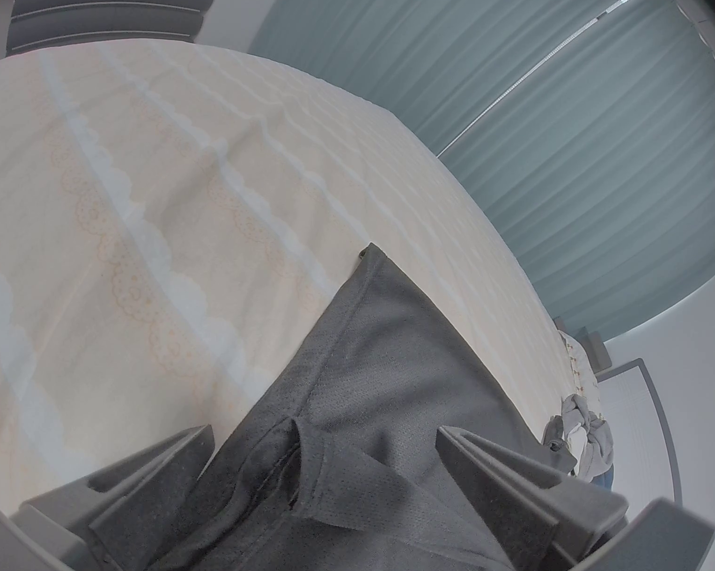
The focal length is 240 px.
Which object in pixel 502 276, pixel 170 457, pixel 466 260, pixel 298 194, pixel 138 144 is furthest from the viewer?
pixel 502 276

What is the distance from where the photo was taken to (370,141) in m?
0.423

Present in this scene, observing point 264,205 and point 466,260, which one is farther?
point 466,260

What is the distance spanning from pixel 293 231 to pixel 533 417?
42.3 centimetres

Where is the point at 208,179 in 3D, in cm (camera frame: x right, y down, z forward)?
(-9.2, -7.1, 13.2)

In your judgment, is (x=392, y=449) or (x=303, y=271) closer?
(x=392, y=449)

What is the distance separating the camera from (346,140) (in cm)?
33.9

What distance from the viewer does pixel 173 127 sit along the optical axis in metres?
0.136

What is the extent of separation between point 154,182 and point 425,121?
1587mm

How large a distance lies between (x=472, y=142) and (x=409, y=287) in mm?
1464

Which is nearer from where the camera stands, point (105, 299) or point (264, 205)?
point (105, 299)

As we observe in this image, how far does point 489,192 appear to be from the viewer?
1.336 metres

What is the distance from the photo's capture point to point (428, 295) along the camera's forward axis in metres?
0.238

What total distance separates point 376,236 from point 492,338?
217mm

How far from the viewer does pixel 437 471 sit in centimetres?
12.5

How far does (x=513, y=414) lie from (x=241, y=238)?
1.022 ft

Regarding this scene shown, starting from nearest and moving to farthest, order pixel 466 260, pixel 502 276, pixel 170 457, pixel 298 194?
pixel 170 457
pixel 298 194
pixel 466 260
pixel 502 276

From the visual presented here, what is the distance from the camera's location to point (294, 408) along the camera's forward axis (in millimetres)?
95

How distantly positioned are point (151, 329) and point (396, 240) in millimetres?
227

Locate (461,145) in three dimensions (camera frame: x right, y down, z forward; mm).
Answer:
(613, -811, 1279)

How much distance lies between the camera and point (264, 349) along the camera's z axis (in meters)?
0.105

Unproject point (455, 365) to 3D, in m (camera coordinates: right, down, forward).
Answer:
(0.085, 0.066, 0.195)

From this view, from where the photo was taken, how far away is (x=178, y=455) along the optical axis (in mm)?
51
